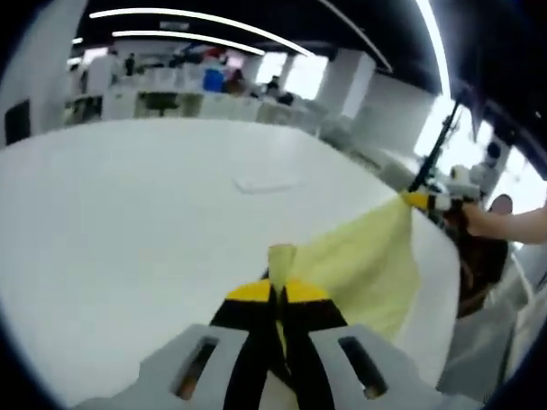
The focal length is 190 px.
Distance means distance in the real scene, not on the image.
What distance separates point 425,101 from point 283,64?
4008mm

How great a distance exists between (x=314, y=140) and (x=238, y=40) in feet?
18.375

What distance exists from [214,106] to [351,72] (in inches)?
126.58

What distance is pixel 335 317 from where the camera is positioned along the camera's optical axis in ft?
0.226

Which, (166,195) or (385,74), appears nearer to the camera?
(166,195)

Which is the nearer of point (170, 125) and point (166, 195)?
point (166, 195)

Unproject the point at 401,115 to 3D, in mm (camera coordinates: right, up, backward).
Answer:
(2946, 2032, -3331)

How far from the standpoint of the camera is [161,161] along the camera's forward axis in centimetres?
40.8

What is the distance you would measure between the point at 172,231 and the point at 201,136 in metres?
0.449

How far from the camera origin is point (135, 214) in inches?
10.24

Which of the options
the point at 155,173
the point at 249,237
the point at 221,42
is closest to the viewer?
the point at 249,237

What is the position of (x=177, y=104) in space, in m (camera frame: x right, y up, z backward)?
(-1.499, 1.560, -2.419)

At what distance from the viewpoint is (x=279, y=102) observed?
2597mm

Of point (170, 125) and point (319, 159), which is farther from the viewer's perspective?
point (319, 159)

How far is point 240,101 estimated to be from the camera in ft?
6.762

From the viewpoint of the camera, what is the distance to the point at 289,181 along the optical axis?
52.4cm

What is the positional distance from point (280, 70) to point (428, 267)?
587.3cm

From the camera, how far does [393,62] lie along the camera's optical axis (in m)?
2.862

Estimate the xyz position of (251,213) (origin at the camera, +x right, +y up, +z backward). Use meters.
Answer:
(-0.041, -0.015, -0.366)

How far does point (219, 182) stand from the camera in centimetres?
41.5

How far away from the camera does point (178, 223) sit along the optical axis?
0.283m

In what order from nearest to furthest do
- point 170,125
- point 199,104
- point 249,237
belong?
1. point 249,237
2. point 170,125
3. point 199,104

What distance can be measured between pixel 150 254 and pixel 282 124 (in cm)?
228.7
